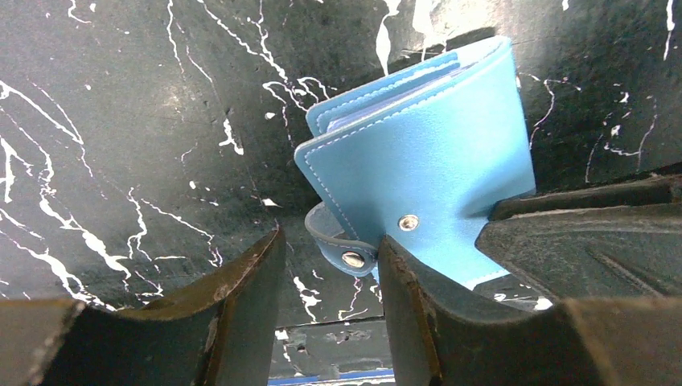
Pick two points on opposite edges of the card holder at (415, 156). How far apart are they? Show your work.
Physical size ≈ 8.0 cm
Edge pixels: (317, 192), (529, 153)
Size in pixels = √((529 - 317)² + (192 - 153)²) = 216 px
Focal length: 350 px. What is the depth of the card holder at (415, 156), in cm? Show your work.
Distance = focal length · physical size / size in pixels = 350 · 8.0 / 216 = 13.0 cm
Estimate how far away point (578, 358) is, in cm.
3.0
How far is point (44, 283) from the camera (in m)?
0.197
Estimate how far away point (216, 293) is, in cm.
8.2
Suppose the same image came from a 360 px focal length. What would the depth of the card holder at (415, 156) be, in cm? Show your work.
Distance = focal length · physical size / size in pixels = 360 · 8.0 / 216 = 13.3 cm
